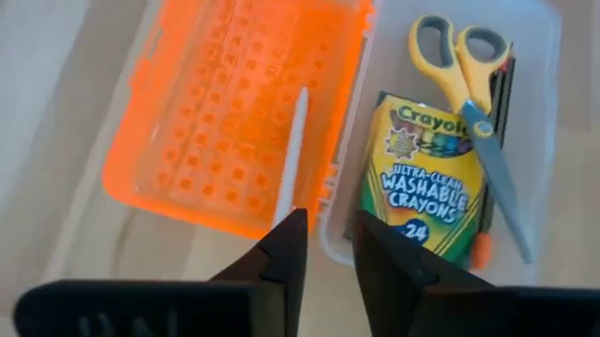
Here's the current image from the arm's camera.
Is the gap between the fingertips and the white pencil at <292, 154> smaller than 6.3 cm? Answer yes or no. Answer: no
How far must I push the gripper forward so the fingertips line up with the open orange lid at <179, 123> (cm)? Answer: Estimated 12.9 cm.
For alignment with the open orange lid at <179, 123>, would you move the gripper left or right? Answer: Left, as far as I can tell.
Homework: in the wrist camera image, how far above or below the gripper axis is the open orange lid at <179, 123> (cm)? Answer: Moving 1.2 cm up aligns it.
